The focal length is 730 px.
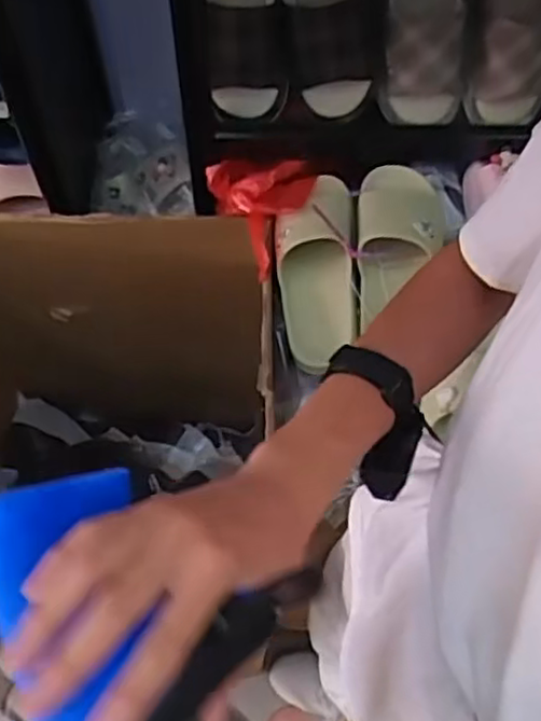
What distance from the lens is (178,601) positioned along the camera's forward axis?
1.145ft

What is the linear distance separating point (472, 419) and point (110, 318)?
2.757 ft

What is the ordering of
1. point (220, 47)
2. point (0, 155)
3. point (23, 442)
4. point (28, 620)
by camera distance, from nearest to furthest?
point (28, 620) < point (220, 47) < point (0, 155) < point (23, 442)

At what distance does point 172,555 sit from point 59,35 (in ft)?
2.94

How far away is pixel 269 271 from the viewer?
85.2cm

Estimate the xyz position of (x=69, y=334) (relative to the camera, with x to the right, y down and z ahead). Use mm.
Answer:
(-337, -44, 1249)

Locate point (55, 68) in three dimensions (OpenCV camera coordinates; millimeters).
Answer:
(-311, -424, 1074)

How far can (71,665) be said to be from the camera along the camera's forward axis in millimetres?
333

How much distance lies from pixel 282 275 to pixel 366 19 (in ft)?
0.95

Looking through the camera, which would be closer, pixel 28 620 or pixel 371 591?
pixel 28 620

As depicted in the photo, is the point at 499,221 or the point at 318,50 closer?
the point at 499,221

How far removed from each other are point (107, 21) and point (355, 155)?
446 millimetres

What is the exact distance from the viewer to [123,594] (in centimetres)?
34.6

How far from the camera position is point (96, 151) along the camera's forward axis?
124.7cm

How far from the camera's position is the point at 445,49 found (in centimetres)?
80.5

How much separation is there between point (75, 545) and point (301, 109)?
0.65 metres

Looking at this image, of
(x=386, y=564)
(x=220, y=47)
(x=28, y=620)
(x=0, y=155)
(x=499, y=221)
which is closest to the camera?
(x=28, y=620)

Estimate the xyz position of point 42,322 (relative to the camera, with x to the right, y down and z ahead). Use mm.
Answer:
(-371, -62, 1212)

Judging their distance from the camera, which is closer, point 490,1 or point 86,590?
point 86,590

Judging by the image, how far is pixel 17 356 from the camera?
135.6cm

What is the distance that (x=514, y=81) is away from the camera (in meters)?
0.83

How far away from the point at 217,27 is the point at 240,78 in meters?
0.07

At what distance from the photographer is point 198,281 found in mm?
1057
